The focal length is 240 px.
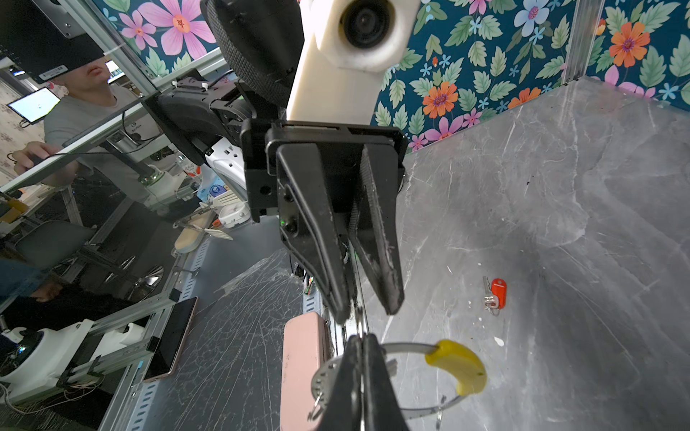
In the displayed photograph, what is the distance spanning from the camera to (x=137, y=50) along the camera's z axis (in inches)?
20.17

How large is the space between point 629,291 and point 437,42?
1.954 ft

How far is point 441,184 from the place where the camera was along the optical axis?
0.586 m

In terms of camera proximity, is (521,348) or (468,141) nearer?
(521,348)

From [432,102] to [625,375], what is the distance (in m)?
0.639

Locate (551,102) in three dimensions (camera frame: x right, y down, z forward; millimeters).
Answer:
(496, -260, 636)

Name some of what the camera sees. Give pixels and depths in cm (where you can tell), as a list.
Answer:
- red key [496,292]: 39.0 cm
- keyring [409,346]

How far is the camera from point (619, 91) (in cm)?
57.8

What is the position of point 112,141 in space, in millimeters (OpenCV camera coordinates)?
(-681, -169, 660)

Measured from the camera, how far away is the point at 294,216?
0.145 meters

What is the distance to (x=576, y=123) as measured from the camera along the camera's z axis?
55.8 centimetres

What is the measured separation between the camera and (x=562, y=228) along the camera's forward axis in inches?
16.50

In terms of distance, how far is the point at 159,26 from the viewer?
1.628 ft

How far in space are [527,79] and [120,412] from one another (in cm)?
123.6

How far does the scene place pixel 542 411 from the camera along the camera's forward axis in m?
0.291

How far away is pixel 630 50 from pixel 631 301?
0.571 metres

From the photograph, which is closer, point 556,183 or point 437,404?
point 437,404

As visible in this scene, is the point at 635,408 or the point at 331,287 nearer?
the point at 331,287
